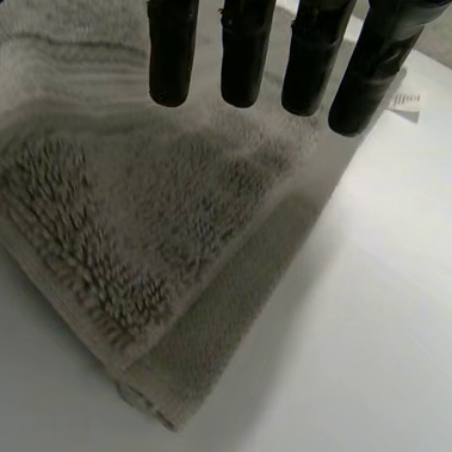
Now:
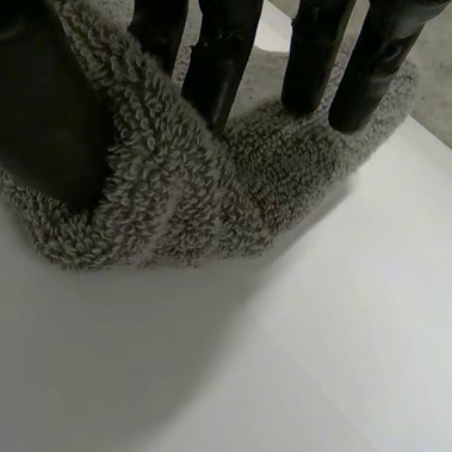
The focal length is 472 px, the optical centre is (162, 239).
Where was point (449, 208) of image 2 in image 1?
[451, 119]
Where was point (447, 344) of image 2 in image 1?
out of view
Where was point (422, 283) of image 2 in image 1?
[432, 184]
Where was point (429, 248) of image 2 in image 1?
[435, 155]
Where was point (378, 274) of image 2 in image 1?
[390, 181]
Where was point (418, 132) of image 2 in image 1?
[414, 58]
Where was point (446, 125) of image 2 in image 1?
[441, 46]
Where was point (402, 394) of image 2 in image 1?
[423, 273]
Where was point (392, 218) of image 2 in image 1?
[397, 134]
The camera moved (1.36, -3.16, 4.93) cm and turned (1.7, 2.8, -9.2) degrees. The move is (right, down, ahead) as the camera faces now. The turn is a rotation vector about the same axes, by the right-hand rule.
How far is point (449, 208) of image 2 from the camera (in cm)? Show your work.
Same point in image 1: (451, 119)
Lens distortion: small
Without the rotation = (451, 119) rotated by (-1.7, -2.8, 9.2) degrees = (432, 181)
Disparity in y = 181 - 208 = -27 px
Pixels from centre = 181 - 239 = -58 px
Depth = (focal length · move down - pixels from centre · move ahead) / disparity = (472 · (-3.16) - (-58) · 4.93) / (-27) = (-1491.52 - (-285.94)) / (-27) = -1205.58 / (-27) = 44.7 cm
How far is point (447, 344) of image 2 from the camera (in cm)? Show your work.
Same point in image 1: out of view, so can't triangulate
Estimated depth ≈ 31.5 cm
